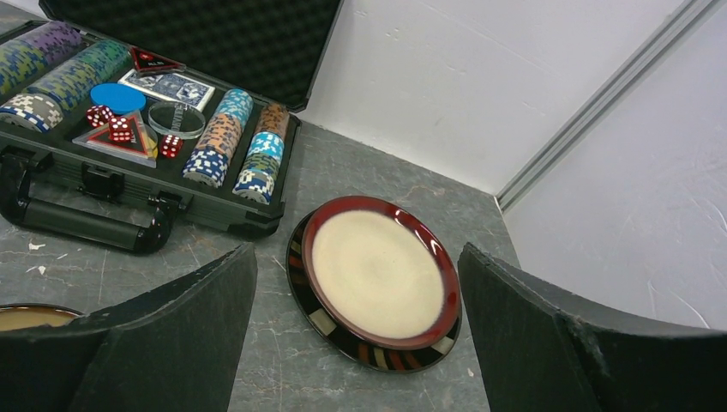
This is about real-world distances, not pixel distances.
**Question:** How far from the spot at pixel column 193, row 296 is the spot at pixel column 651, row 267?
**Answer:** 0.555 m

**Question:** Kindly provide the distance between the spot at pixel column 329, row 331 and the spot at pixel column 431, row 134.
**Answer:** 0.436 m

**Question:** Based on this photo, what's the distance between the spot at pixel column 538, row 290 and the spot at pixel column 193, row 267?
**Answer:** 0.351 m

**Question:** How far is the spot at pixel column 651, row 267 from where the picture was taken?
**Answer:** 0.464 m

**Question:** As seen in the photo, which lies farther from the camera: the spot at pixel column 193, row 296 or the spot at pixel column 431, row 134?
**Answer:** the spot at pixel column 431, row 134

